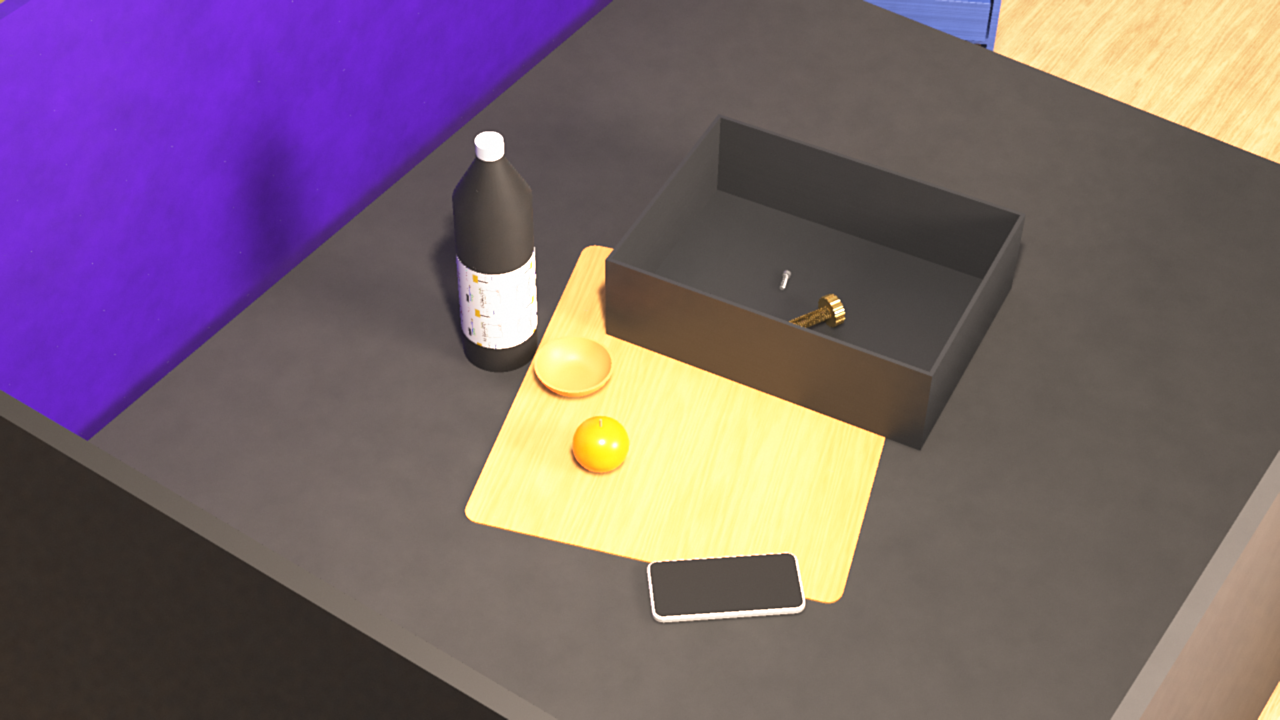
**Estimate how far from the lens pixel x=460, y=207 is. I need it in feet.**
7.3

**Depth reading at the bowl at x=574, y=365? I need it in feet.**
7.8

**If I'm looking through this camera, how far away is the phone at x=725, y=587? I need it in feet.**
7.0

